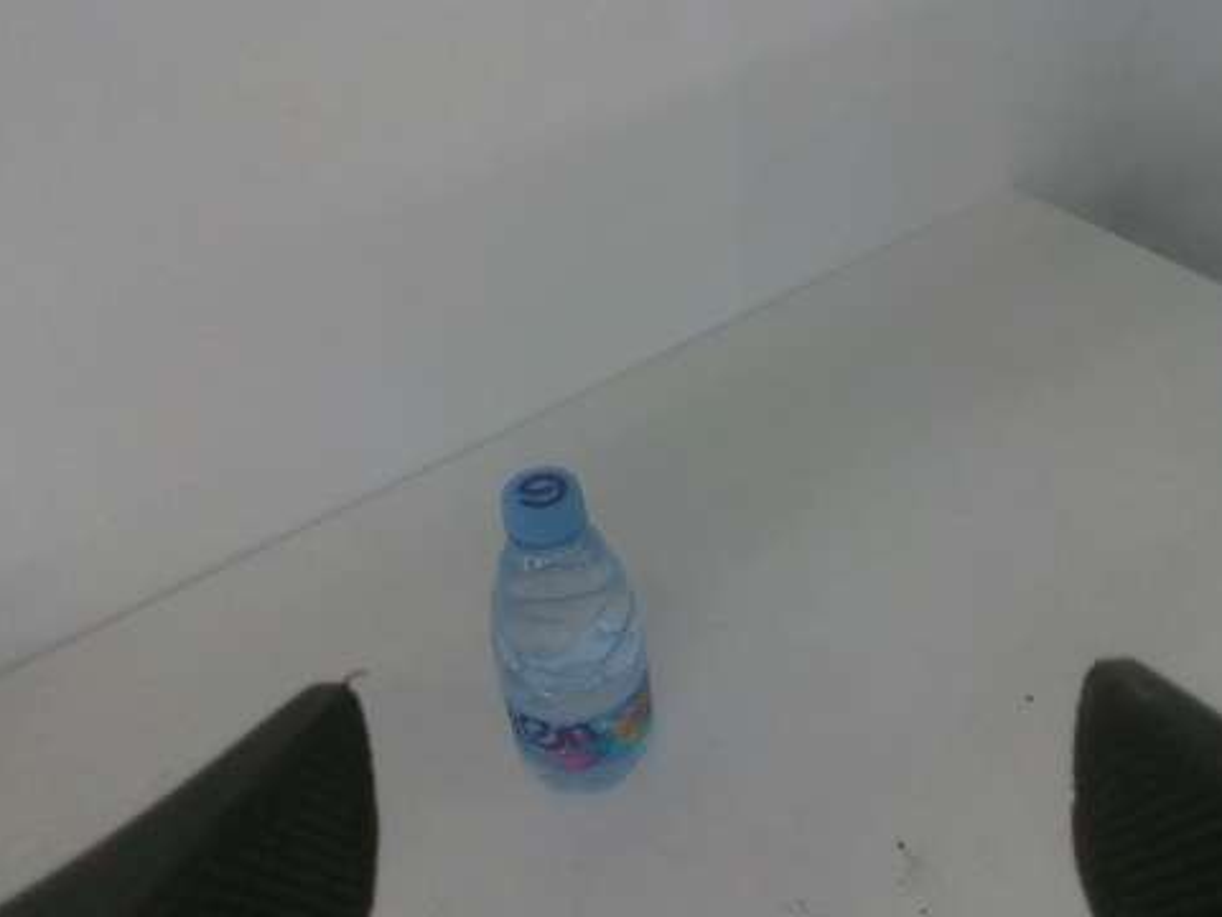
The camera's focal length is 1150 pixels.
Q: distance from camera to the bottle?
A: 45.6 centimeters
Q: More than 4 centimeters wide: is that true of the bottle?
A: yes
